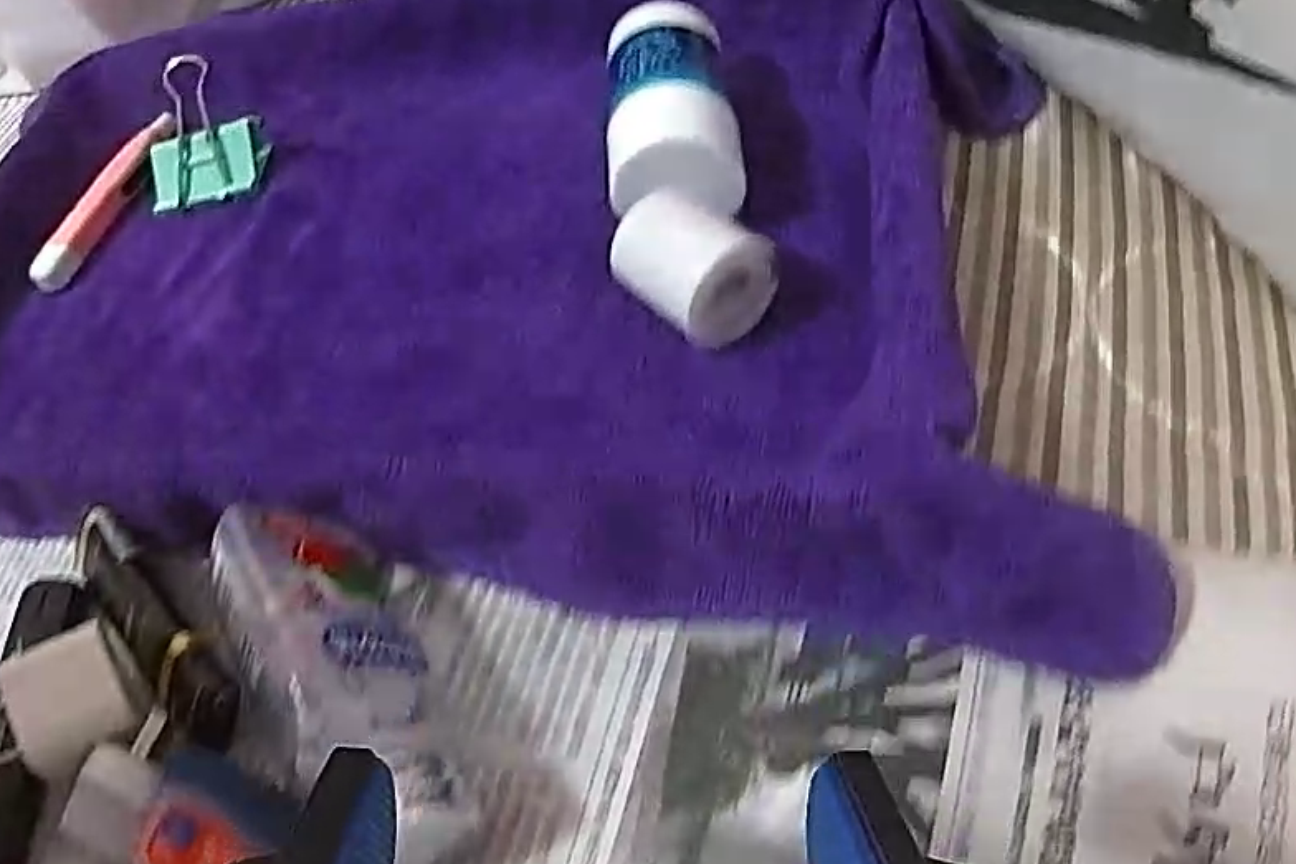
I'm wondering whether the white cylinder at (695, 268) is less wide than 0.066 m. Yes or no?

yes

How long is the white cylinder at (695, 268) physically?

4.0 cm

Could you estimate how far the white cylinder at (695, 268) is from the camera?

22.6 cm

